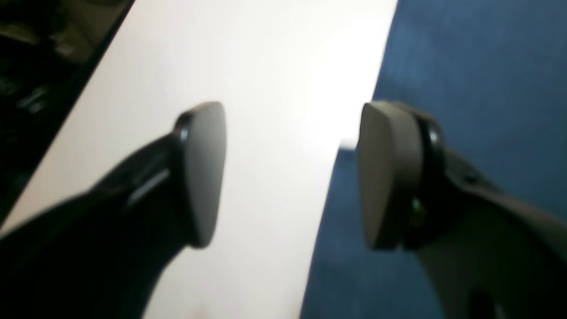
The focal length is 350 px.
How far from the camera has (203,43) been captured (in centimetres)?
32.0

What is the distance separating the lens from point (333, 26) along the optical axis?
29.9cm

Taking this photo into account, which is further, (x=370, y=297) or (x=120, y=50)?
(x=120, y=50)

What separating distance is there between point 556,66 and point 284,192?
0.728ft

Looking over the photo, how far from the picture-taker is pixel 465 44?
267mm

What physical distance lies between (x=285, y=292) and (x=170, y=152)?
0.172 meters

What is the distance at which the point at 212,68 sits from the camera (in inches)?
12.18

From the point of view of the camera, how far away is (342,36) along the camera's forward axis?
0.965 ft

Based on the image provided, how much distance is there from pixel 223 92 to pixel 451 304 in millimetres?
254

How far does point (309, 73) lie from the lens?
28.8 centimetres

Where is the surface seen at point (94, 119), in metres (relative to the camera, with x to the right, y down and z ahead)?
(-0.169, -0.036, 0.315)

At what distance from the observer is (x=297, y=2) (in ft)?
1.034

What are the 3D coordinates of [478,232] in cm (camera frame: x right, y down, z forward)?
(3.9, 1.5, 6.9)

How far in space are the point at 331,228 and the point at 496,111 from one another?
14.5cm

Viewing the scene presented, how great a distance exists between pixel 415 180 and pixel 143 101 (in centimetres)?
28.6

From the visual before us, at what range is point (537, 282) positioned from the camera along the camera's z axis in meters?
0.055

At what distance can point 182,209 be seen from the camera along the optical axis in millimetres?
85

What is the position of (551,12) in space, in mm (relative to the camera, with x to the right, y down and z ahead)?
(214, -117, 262)

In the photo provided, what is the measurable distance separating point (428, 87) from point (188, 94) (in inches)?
7.84

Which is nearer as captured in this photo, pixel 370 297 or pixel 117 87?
pixel 370 297
